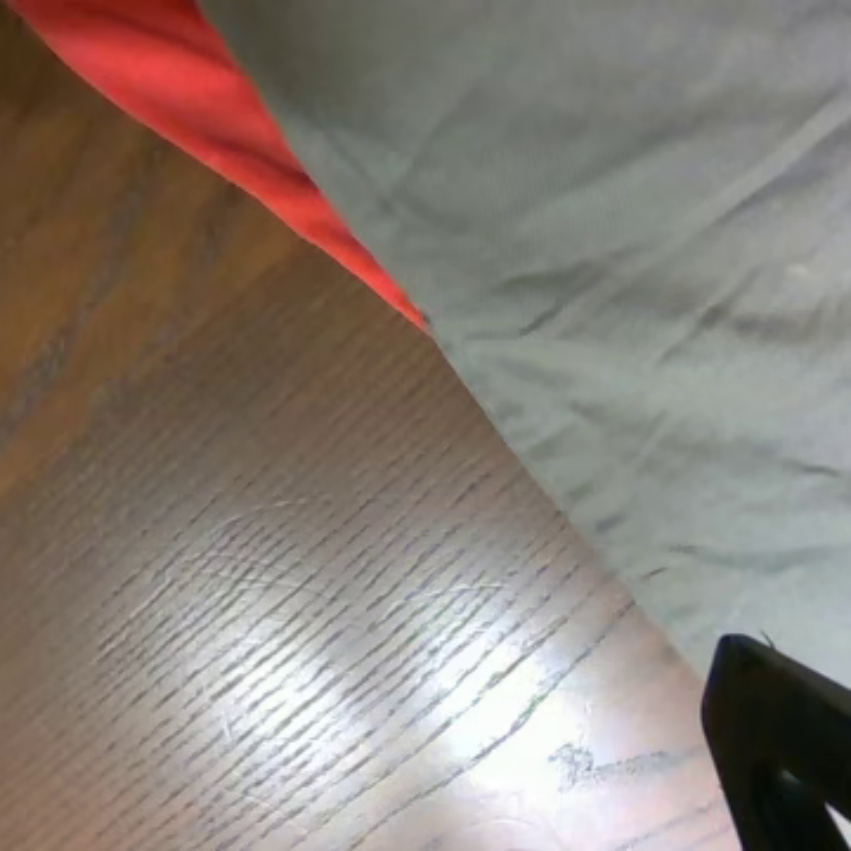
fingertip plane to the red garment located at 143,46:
5.2 in
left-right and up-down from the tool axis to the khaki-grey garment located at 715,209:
3.9 in right; 1.6 in up
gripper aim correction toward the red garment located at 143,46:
1.7 in left; 3.0 in up
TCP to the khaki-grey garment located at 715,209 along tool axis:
5.0 in
